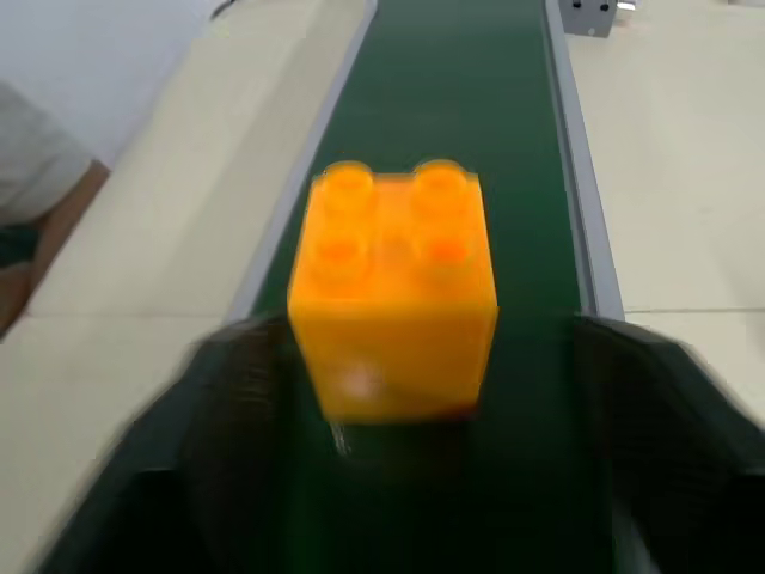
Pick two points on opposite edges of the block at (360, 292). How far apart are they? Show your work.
Real size ≈ 3.2 cm
Edges: (287, 296), (495, 286)
Size in pixels = sqrt((495 - 287)^2 + (296 - 286)^2) = 208 px
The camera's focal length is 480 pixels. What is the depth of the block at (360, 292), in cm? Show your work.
Depth = focal length * real size / size in pixels = 480 * 3.2 / 208 = 7.4 cm
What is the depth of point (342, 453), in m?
0.09
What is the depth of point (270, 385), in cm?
8.9
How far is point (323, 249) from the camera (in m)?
0.08
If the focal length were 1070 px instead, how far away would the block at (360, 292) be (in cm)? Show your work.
Depth = focal length * real size / size in pixels = 1070 * 3.2 / 208 = 16.5 cm
